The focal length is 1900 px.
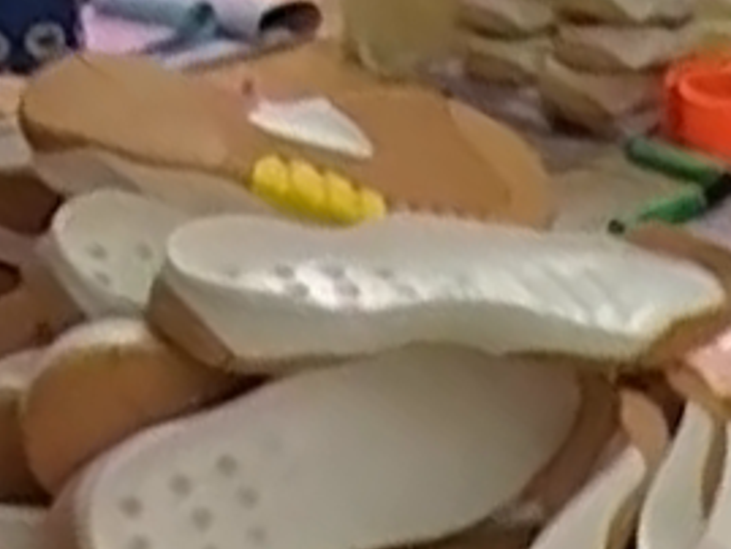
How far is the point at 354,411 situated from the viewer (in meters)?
0.805

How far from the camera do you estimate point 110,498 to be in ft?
2.472

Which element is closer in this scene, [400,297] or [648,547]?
[648,547]

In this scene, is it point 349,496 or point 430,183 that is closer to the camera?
point 349,496

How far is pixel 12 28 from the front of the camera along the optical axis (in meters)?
1.598

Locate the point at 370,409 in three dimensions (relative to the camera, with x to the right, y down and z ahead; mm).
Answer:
(2, 57, 810)

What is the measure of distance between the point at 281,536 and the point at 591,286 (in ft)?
0.591

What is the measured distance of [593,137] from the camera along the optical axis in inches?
59.58

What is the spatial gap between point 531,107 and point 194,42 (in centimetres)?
35.5

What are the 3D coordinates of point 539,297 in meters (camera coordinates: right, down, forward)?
(0.077, 0.010, 0.835)

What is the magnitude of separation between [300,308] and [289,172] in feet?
0.353

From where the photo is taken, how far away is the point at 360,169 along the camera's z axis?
0.885 m

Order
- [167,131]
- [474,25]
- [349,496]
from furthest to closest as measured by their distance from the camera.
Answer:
[474,25], [167,131], [349,496]

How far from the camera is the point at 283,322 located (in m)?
0.785

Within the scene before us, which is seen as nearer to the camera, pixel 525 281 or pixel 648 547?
pixel 648 547

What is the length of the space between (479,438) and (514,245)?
0.090 m

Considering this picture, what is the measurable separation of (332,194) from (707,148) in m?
0.631

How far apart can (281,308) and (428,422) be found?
0.087 m

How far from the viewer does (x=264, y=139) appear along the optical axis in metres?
0.898

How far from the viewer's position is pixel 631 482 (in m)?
0.745

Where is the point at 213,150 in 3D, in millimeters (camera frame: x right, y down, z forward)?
(-69, -57, 887)

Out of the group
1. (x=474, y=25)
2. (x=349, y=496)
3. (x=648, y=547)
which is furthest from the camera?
(x=474, y=25)

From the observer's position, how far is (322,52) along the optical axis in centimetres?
177.1
